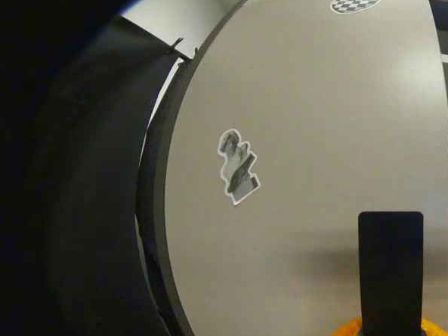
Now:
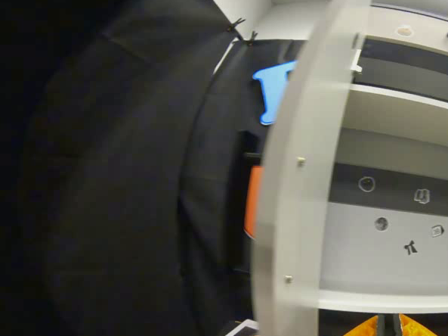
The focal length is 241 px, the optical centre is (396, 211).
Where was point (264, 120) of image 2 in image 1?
hidden
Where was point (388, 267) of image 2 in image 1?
hidden
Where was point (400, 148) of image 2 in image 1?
hidden
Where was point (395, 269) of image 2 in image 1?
hidden
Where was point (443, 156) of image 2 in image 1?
hidden
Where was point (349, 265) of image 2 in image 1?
hidden
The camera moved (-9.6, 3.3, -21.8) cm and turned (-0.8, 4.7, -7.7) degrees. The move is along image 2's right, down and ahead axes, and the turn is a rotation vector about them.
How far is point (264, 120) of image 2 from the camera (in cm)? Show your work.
Match in image 1: hidden, so can't triangulate
Estimated depth ≈ 80.0 cm
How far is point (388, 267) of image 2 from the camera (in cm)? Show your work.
Match in image 1: hidden, so can't triangulate
Estimated depth ≈ 71.1 cm
